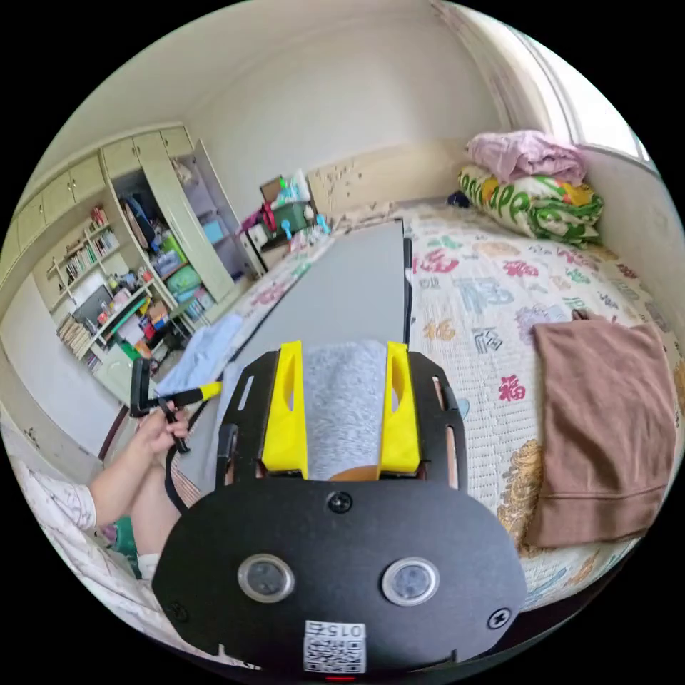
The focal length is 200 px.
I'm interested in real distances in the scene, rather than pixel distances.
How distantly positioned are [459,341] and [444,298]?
16.3 cm

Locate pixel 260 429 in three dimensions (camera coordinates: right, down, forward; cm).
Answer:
(-3.2, 3.0, 6.9)

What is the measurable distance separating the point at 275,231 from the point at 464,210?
74.68 inches

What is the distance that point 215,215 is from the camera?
226.5cm

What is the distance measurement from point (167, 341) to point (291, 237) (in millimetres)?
2064

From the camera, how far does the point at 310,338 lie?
1.669 feet

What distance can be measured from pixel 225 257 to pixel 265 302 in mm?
2653

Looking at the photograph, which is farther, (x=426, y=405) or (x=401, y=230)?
(x=401, y=230)

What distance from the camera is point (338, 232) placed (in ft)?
4.938

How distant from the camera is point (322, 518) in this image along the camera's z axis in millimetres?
41

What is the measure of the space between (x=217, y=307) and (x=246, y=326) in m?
2.253

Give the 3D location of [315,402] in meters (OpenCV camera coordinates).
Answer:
(-0.051, 0.094, 0.349)

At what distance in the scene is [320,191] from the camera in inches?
70.78

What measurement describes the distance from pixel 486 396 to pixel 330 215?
6.916ft

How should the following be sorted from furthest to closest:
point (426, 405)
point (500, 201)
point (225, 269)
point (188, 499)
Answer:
point (225, 269) → point (500, 201) → point (188, 499) → point (426, 405)

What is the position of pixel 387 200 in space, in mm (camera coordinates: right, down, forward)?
(440, -1508, 1691)

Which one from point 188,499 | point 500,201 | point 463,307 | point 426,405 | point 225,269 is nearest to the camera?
point 426,405

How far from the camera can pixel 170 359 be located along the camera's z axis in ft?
6.925

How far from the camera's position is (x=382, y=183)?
62.87 inches

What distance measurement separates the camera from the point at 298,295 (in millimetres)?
757

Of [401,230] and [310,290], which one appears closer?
[310,290]

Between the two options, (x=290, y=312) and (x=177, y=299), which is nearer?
(x=290, y=312)

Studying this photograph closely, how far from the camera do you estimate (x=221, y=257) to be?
2.617m
